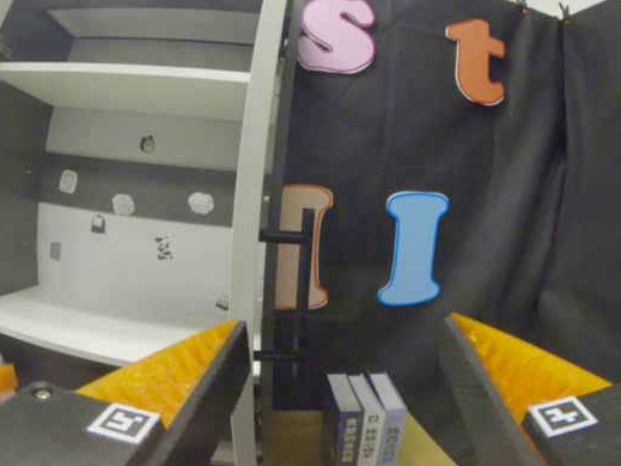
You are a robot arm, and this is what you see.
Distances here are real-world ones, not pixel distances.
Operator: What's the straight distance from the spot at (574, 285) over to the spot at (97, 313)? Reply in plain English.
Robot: distance from the spot at (574, 285) to the spot at (97, 313) is roughly 109.0 cm
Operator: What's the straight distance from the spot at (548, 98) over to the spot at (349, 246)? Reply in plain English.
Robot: distance from the spot at (548, 98) to the spot at (349, 246) is roughly 68.9 cm
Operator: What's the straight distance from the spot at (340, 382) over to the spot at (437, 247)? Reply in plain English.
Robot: distance from the spot at (340, 382) to the spot at (437, 247) is roughly 42.2 cm
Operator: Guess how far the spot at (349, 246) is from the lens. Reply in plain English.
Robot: The spot at (349, 246) sits 86.3 cm from the camera.
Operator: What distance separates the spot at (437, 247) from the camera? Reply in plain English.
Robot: Measured from the camera, the spot at (437, 247) is 88.3 cm away.
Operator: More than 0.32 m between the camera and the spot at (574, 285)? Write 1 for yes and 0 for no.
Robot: 1
